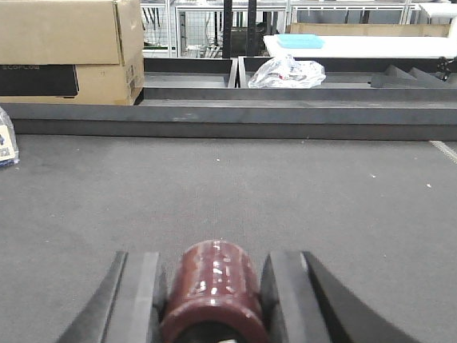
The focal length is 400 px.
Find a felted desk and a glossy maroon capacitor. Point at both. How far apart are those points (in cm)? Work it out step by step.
Felted desk: pixel (196, 185), depth: about 71.5 cm
Glossy maroon capacitor: pixel (214, 302), depth: about 9.2 cm
Offset in the image plane: about 2.9 cm
Depth offset = 71.5 - 9.2 = 62.3 cm
Straight-line distance = sqrt(offset in the image plane^2 + depth offset^2) = sqrt(2.9^2 + 62.3^2) = 62.4 cm
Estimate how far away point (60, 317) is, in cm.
45.8
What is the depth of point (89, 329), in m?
0.079
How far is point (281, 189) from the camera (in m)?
0.703
